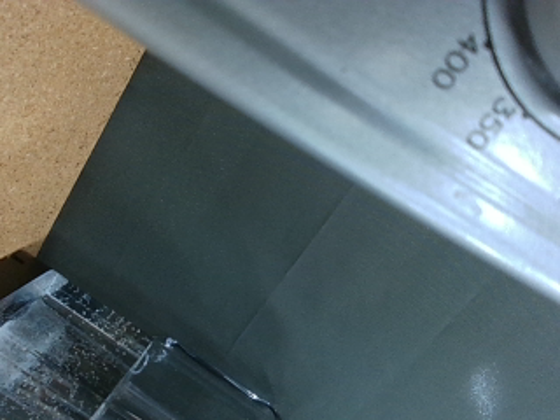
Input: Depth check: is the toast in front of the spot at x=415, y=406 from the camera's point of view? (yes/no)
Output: Toast not visible
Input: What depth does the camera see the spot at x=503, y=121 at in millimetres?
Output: 61 mm
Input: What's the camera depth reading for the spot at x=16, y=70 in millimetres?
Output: 288 mm
